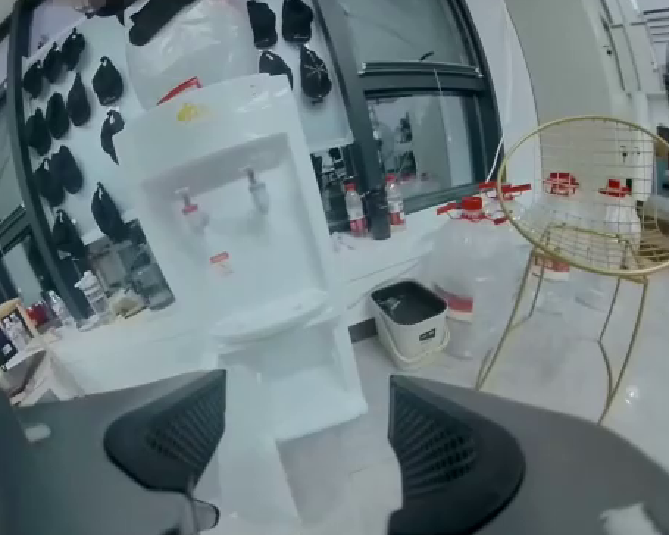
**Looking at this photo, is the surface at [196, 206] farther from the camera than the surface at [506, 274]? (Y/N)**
N

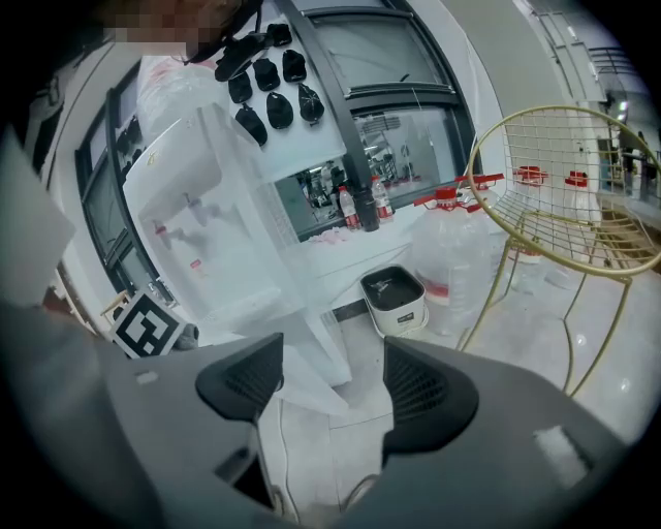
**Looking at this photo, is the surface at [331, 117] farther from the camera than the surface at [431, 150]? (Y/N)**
N

